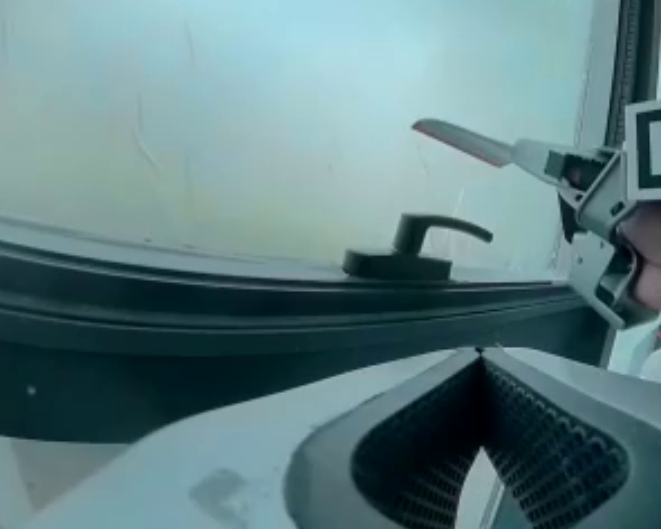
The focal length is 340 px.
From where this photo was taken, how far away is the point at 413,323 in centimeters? 29.2 cm or so.
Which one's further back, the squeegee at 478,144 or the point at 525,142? The squeegee at 478,144 is more distant.
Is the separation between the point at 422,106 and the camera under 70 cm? Yes
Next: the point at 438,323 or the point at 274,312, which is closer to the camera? The point at 274,312.
